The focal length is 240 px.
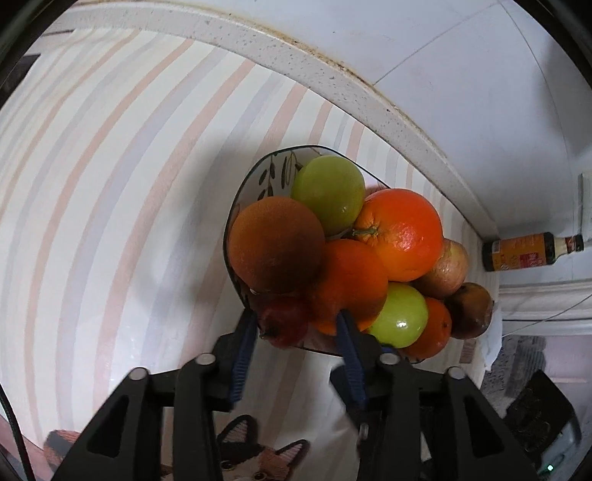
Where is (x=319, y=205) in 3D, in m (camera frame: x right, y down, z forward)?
(0.014, -0.021, 0.139)

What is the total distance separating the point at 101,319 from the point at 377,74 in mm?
320

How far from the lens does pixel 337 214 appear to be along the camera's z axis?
0.466ft

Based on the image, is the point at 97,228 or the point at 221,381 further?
the point at 97,228

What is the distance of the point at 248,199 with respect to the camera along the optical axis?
0.483 feet

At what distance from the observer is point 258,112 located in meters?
0.19

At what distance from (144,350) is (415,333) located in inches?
7.79

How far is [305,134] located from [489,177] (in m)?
0.27

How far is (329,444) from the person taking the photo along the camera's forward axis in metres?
0.17

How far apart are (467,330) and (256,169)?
249 mm

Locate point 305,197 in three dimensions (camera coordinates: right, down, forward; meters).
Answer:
(0.006, -0.026, 0.141)

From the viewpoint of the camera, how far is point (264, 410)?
14.8 cm

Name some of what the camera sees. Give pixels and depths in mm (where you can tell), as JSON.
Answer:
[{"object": "orange", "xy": [349, 284], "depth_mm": 123}, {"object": "small red fruit", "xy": [284, 318], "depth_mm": 119}, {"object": "striped table", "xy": [102, 184], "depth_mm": 123}, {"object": "plate", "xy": [269, 173], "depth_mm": 158}, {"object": "bottle", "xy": [531, 255]}]

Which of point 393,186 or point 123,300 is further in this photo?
point 393,186

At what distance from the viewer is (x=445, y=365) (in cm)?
26.2

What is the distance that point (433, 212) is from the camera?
15.4cm

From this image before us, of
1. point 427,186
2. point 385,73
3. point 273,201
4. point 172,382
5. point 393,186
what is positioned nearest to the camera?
point 172,382

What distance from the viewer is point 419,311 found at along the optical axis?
15.2cm
